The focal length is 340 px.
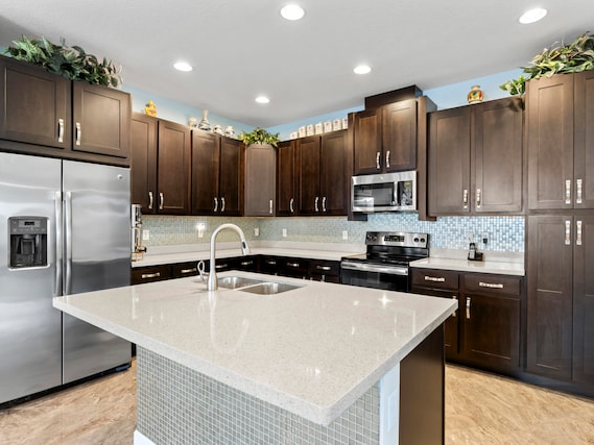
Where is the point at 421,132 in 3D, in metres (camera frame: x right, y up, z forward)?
(1.23, 0.89, 3.29)

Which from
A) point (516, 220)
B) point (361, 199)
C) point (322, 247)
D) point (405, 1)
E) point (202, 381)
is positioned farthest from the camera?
point (322, 247)

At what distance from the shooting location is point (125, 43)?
9.09 ft

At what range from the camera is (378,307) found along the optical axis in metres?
1.48

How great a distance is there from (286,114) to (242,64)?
4.89ft

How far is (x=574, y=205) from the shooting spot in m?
2.39

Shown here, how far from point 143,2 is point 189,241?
9.00 feet

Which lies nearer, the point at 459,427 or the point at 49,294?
the point at 459,427

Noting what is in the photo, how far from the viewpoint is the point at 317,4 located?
2.23 meters

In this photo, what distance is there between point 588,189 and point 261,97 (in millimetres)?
3187

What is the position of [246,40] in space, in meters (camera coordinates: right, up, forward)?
(-0.39, 1.44, 2.69)

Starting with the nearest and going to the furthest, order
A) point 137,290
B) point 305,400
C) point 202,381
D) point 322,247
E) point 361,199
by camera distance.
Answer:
point 305,400 < point 202,381 < point 137,290 < point 361,199 < point 322,247

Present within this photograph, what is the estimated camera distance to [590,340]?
2333 mm

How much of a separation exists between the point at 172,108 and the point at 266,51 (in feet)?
5.78

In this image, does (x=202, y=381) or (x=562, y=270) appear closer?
(x=202, y=381)

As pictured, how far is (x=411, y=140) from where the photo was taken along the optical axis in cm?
336

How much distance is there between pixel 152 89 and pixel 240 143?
1.19 m

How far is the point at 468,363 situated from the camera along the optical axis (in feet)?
9.45

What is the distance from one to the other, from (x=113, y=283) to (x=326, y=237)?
8.45 ft

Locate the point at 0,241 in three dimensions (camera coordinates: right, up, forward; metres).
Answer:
(-1.98, -0.13, 2.34)

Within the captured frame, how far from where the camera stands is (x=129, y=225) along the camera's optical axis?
2971 mm

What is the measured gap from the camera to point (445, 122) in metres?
3.18

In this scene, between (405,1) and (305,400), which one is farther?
(405,1)
